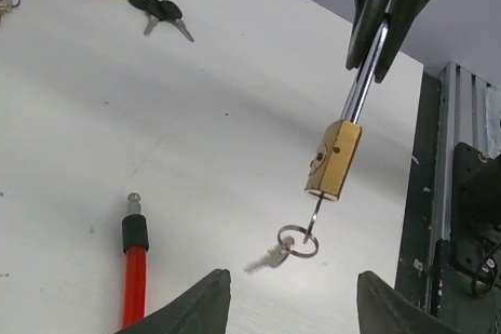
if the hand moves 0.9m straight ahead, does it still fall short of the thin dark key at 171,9 no
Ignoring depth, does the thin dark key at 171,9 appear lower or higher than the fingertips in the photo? higher
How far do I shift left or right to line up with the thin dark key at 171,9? left by 13.6cm
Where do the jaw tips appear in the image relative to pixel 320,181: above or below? below
